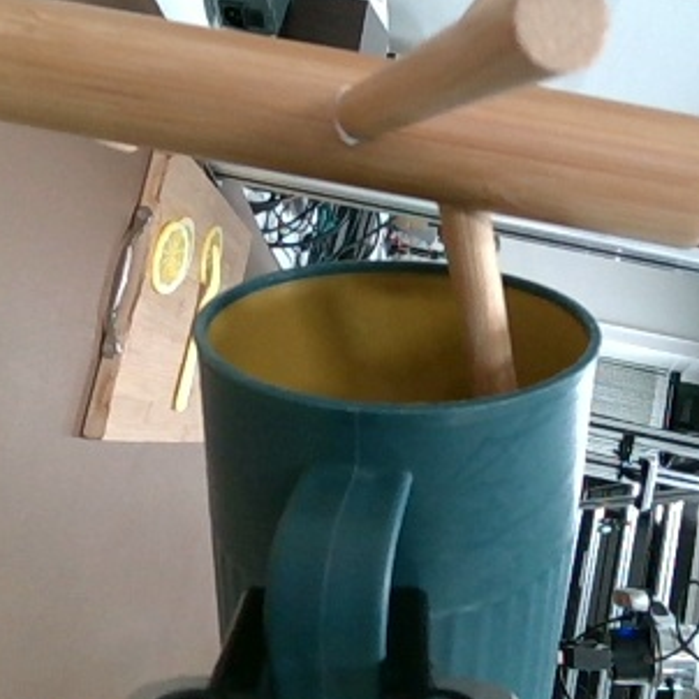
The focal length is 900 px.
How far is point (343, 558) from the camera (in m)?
0.131
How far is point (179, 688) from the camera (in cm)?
12.9
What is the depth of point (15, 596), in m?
0.604
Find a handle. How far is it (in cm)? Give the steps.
Location: (332, 554)
Endpoints: (270, 650), (383, 661)
Size in pixels = √((383 - 270)² + (661 - 650)²) = 114 px
Physical size ≈ 1.7 cm
Distance from the camera = focal length × physical size / size in pixels = 900 × 1.7 / 114 = 13.4 cm
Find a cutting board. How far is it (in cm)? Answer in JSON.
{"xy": [133, 394], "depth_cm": 71.2}
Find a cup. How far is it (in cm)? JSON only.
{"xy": [364, 480], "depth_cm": 14.0}
